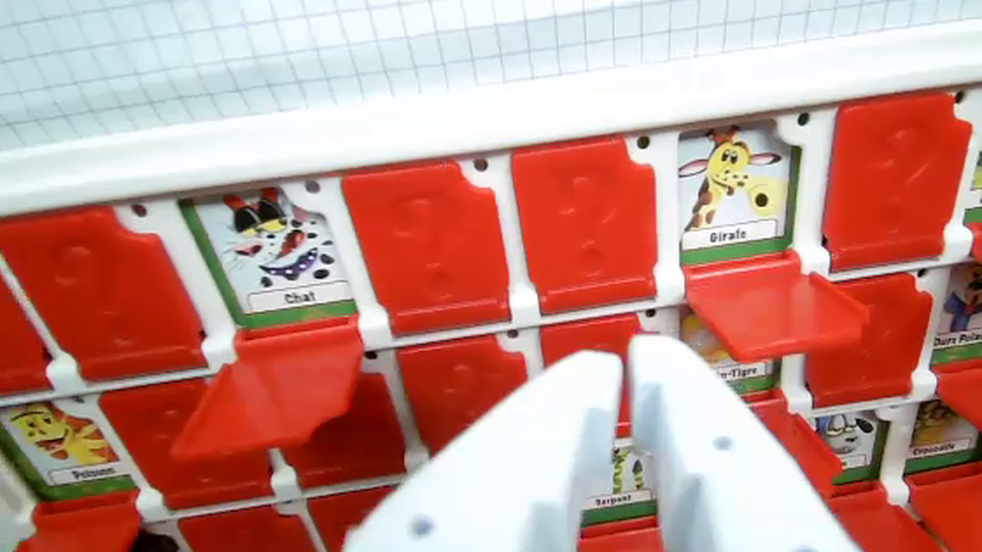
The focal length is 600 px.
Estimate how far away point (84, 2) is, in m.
0.10
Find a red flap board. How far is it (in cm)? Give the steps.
Location: (583, 195)
Opposite edges: (522, 233), (656, 213)
Size in pixels = √((656 - 522)² + (233 - 213)²) = 135 px
Physical size ≈ 2.7 cm
Distance = focal length × physical size / size in pixels = 600 × 2.7 / 135 = 12.0 cm
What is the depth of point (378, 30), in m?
0.10
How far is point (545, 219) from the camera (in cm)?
11.9
